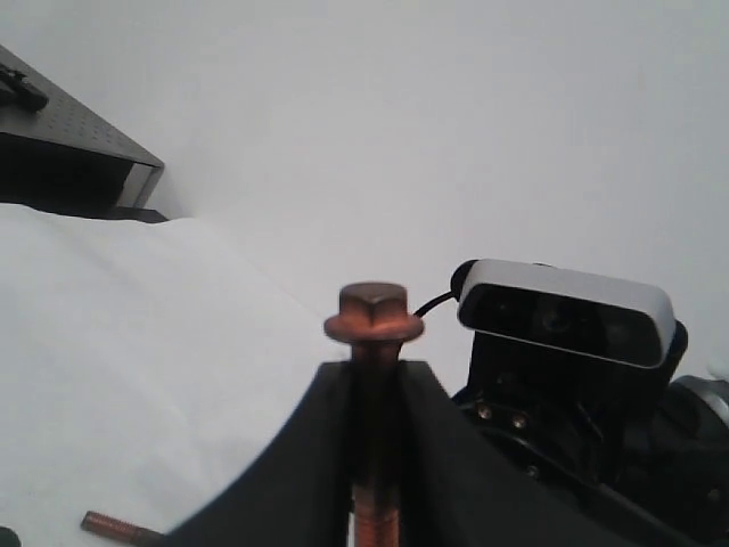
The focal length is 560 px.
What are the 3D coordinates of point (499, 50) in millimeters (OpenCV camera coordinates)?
(168, -249, 710)

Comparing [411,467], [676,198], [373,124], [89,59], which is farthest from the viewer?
[89,59]

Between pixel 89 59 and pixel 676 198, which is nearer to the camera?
pixel 676 198

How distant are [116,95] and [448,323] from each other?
0.62 m

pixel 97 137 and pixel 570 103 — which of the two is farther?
pixel 97 137

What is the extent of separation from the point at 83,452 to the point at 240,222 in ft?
1.69

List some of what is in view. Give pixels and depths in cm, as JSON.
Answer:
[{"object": "bolt", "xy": [375, 313], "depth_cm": 10.2}]

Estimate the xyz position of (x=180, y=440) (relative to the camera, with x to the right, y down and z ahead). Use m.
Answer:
(-0.130, 0.134, 0.398)

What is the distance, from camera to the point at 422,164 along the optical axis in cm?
74.1

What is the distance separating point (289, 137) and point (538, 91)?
0.34 meters

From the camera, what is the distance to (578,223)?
0.69m

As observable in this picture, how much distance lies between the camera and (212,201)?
84.1 cm

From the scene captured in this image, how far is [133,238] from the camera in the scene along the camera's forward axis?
67.7cm

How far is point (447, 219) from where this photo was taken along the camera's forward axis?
732mm

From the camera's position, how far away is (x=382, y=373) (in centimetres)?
10.3

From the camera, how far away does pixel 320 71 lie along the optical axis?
77.9 centimetres

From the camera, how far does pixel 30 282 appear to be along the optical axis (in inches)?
18.47

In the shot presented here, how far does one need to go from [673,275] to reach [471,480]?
0.68 metres
